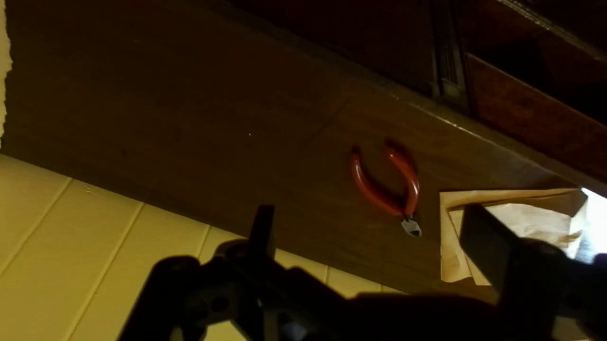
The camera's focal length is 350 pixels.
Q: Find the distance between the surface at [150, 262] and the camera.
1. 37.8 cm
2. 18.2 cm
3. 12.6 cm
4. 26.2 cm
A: 1
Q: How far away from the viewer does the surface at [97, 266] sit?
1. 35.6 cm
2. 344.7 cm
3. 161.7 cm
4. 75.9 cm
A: 1
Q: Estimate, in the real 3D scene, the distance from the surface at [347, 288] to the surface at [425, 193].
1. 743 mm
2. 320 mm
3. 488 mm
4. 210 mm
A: 4
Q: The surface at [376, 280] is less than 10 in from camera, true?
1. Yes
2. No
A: 2
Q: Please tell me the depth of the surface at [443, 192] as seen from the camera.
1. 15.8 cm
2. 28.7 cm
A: 2
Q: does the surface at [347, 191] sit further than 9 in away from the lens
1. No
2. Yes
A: 2
